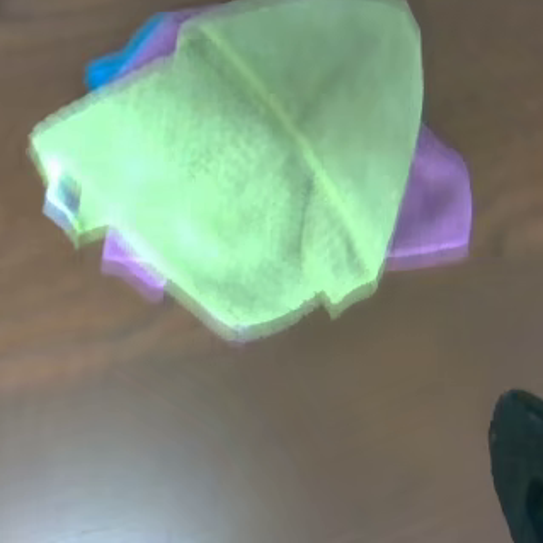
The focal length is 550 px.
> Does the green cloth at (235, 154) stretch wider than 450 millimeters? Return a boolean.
false
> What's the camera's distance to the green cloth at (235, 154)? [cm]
28.3 centimeters
